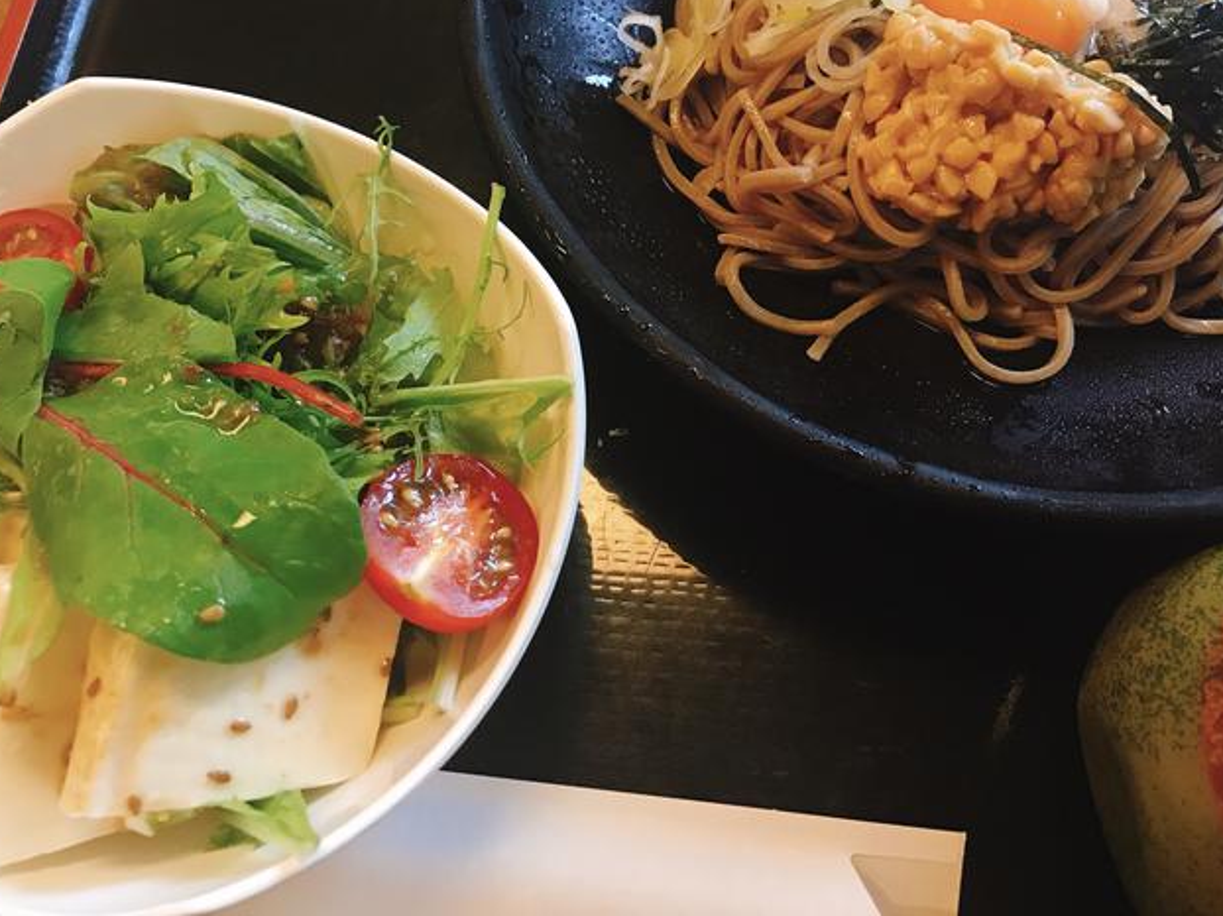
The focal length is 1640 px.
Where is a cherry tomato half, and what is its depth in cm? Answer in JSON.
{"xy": [449, 541], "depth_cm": 26.8}
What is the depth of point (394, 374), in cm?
28.1
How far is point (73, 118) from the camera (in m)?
0.297
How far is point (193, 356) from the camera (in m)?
0.266
